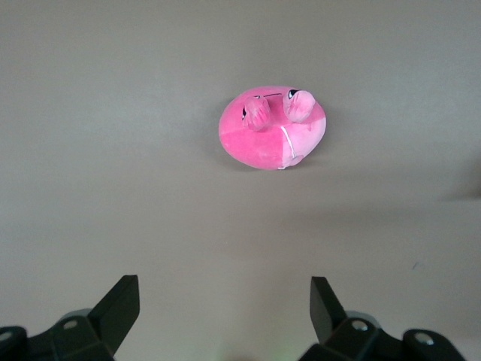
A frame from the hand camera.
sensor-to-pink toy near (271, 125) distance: 46 cm.
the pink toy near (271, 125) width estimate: 18 cm.
